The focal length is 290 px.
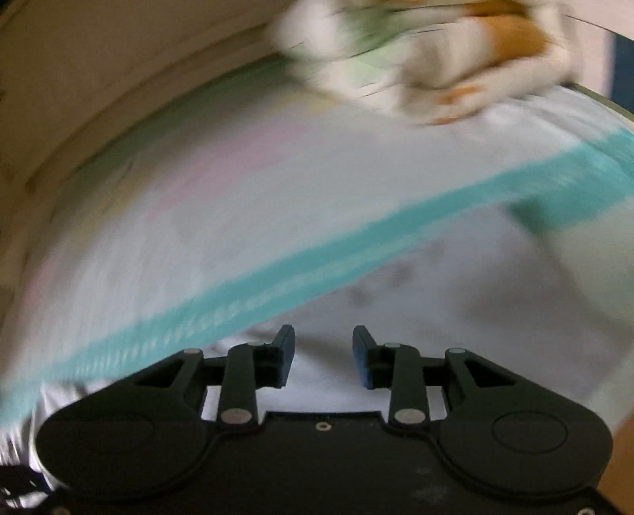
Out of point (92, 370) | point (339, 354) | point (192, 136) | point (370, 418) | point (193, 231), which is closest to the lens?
point (370, 418)

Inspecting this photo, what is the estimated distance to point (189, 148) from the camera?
0.721 meters

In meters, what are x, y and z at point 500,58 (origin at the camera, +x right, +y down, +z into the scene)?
(0.400, -0.478, 0.449)

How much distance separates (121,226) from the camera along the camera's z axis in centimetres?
56.7

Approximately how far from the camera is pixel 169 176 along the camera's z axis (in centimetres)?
64.0

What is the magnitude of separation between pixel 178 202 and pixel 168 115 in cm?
86.8

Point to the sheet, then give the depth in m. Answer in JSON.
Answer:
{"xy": [238, 198], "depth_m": 0.481}

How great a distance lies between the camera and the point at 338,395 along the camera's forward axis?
9.34 inches

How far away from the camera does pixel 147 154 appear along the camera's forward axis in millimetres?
824

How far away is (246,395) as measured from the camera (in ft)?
0.219

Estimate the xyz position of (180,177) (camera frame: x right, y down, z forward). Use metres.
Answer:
(-0.334, -0.217, 0.614)

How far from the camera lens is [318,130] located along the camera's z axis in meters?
0.569

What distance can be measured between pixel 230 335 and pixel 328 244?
0.159 m

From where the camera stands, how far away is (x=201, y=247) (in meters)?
0.427

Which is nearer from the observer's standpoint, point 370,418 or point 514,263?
point 370,418

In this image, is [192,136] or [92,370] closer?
[92,370]

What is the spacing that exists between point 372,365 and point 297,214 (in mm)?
340

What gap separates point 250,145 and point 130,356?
1.625 ft
